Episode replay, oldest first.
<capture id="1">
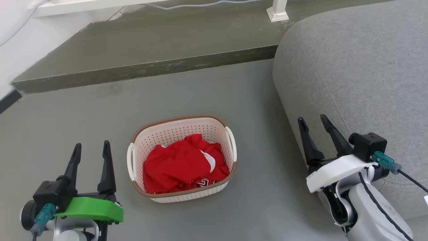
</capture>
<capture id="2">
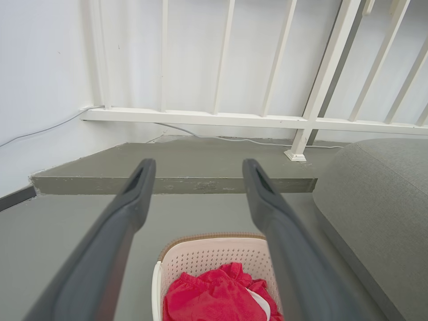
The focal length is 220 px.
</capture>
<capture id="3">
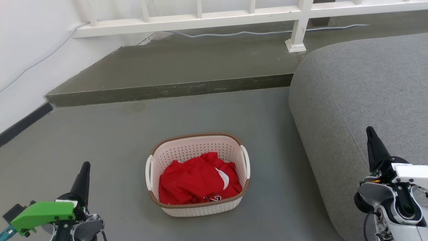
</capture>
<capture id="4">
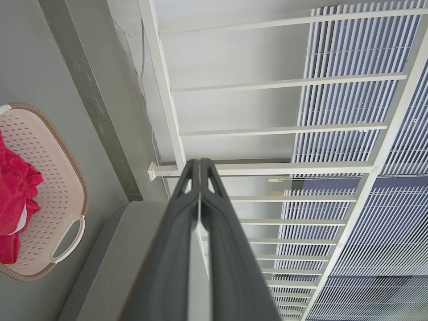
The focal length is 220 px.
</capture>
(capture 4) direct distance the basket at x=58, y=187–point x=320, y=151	95.8 cm
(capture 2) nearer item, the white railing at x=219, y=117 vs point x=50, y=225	point x=50, y=225
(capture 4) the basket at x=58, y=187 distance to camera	46.1 cm
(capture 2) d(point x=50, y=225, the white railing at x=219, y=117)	63.2 cm
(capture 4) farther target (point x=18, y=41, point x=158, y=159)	point x=158, y=159
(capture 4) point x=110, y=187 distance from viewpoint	79.4 cm
